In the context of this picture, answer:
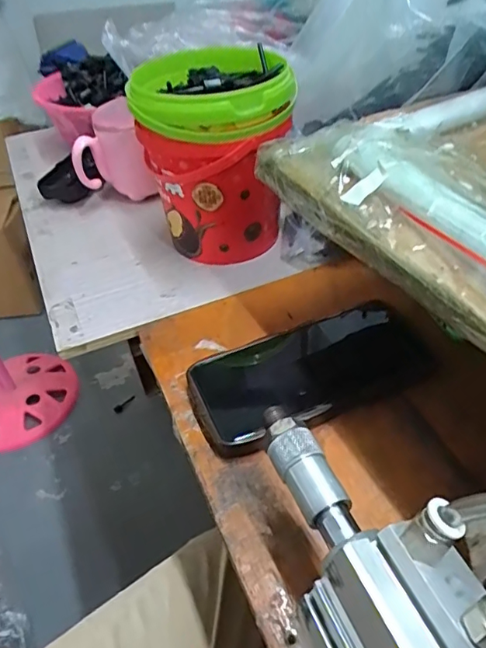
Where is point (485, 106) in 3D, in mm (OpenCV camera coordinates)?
(156, -140, 331)

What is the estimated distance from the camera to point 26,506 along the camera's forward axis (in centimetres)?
112.1

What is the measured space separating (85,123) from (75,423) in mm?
806

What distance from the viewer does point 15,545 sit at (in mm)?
1122

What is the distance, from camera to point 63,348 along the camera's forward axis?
0.414 meters

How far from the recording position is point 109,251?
19.96 inches

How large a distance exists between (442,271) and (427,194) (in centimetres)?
4.6

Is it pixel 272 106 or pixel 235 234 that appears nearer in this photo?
pixel 272 106

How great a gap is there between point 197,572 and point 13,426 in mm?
971

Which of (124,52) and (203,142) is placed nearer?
(203,142)

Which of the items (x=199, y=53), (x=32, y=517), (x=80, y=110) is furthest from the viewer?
(x=32, y=517)

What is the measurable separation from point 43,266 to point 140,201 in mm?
141

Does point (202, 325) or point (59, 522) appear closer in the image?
point (202, 325)

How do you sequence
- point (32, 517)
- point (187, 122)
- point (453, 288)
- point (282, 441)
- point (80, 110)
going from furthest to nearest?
point (32, 517), point (80, 110), point (187, 122), point (282, 441), point (453, 288)

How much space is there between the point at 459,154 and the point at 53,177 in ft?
1.465

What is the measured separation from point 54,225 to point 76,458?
77.1 cm

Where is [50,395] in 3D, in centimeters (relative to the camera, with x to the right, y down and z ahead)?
(-47.9, 17.6, 128.1)

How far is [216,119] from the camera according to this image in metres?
0.378

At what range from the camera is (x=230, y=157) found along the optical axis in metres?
0.396

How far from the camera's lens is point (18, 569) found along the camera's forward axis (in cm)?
112.8

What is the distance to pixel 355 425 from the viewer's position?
1.095 ft

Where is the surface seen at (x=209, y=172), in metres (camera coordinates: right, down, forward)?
(-0.027, -0.119, 0.406)

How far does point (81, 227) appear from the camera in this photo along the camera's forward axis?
539 mm
